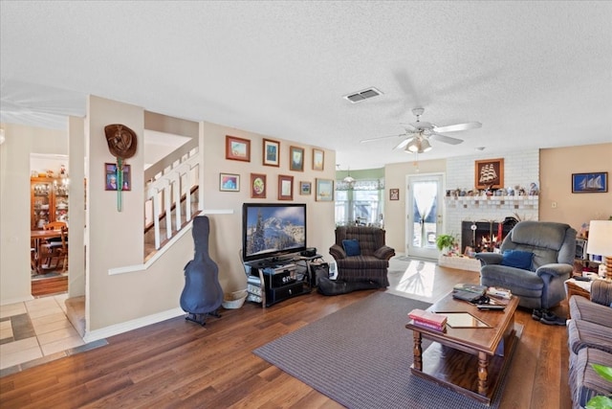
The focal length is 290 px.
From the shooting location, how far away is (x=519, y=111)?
10.7 ft

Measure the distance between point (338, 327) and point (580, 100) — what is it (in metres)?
3.40

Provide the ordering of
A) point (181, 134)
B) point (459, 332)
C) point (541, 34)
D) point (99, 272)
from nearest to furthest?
1. point (541, 34)
2. point (459, 332)
3. point (99, 272)
4. point (181, 134)

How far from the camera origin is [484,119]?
3.57m

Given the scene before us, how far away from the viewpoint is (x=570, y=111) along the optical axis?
324cm

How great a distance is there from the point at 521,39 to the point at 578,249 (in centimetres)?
476

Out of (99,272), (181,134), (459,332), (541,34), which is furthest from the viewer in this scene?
(181,134)

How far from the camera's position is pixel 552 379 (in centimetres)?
218

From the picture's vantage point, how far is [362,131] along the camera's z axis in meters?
4.19

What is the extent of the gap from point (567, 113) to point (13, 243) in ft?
23.8

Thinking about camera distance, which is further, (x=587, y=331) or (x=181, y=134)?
(x=181, y=134)

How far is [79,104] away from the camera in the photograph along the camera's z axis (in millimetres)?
3178

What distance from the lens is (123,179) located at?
3.07m

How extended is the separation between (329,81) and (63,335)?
11.9 ft

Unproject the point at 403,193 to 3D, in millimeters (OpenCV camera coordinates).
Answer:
(2481, -293, 7289)

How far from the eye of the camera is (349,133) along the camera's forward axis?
4293mm

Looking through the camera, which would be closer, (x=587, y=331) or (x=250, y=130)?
(x=587, y=331)

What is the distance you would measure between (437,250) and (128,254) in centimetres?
622

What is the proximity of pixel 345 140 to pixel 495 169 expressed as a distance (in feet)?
11.5

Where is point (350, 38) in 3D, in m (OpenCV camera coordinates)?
(0.29, -1.07, 1.84)

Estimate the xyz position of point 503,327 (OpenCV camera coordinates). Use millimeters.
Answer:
(1514, 938, 2186)

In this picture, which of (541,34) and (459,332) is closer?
(541,34)

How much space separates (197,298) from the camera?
3129 mm
